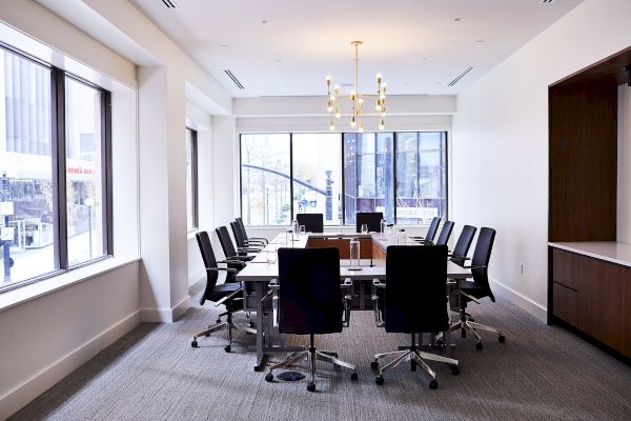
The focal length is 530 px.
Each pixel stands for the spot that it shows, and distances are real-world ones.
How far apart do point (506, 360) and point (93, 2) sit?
4335mm

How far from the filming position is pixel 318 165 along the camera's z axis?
10.6 metres

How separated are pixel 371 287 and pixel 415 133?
6.77 meters

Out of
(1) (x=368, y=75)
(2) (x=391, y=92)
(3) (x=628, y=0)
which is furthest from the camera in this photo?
(2) (x=391, y=92)

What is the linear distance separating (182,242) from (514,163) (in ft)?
13.8

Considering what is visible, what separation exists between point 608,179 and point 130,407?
4871 mm

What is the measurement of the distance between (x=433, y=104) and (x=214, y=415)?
25.3 ft

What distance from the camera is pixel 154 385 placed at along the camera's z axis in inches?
155

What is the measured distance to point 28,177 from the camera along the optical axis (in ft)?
13.7

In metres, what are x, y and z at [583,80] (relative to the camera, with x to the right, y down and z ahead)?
(2.58, -1.25, 5.13)

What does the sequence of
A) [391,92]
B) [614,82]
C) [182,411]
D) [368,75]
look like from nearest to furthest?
[182,411]
[614,82]
[368,75]
[391,92]

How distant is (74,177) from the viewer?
4984mm

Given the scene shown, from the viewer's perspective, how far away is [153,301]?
5.82 metres

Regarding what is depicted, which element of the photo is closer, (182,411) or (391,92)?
(182,411)

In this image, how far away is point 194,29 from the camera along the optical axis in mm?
5570

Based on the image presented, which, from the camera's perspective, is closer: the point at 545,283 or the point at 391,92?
the point at 545,283

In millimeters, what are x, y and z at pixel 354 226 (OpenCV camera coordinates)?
(777, 321, 10477)

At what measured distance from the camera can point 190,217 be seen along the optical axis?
9.37 meters

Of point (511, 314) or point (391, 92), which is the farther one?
point (391, 92)

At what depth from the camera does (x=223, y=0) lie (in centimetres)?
469

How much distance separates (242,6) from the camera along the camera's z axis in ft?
15.9

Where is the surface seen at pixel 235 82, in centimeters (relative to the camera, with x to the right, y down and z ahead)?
(-126, -200, 833)

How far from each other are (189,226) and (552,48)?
6.27 metres
